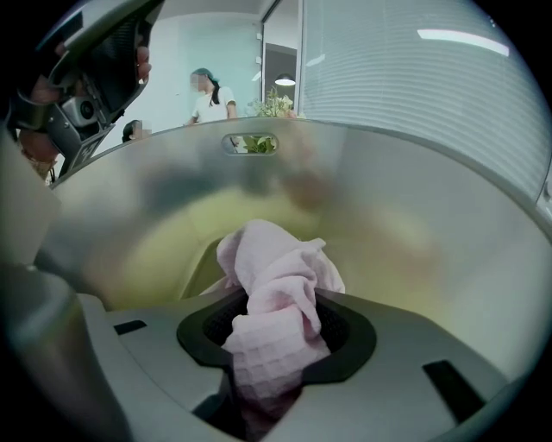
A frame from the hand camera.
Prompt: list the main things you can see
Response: pink cloth, dark gripper, pale container, people, green plant, window blinds, ceiling light

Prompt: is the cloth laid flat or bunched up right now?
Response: It's bunched up and twisted.

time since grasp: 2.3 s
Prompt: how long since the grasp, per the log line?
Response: 2.3 s

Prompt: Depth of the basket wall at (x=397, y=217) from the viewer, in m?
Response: 0.120 m

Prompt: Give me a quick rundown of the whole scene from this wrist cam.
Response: The camera looks across the inside of a pale, shiny-walled container, with a pink cloth bunched up in the dark gripper at the front. Beyond the rim there's a person in a white top, some greenery and a glass partition with blinds. Part of another device shows at the upper left.

